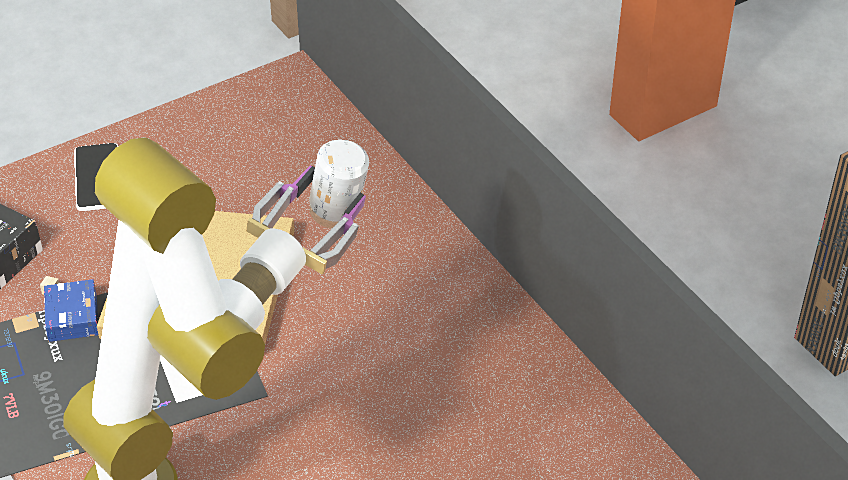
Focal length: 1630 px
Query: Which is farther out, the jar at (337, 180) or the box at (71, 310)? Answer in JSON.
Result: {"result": "box"}
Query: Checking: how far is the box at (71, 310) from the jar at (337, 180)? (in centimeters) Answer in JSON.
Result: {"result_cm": 53}
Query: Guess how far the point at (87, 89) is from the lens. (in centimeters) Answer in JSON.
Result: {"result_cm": 411}
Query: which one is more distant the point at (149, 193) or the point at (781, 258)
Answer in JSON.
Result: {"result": "point at (781, 258)"}
